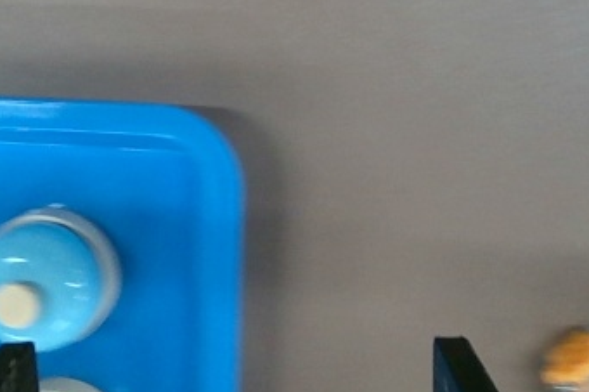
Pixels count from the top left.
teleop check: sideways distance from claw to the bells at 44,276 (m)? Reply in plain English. The sideways correction needed to align the end effector with the bells at 44,276 is 0.090m left.
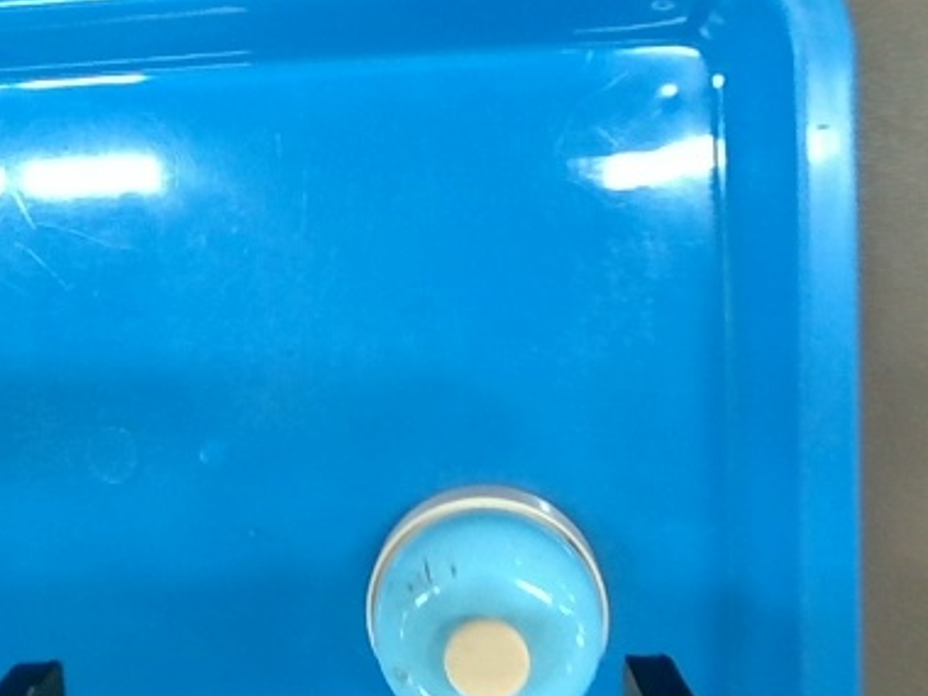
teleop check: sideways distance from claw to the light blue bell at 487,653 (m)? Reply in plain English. The sideways correction needed to align the end effector with the light blue bell at 487,653 is 0.030m right.
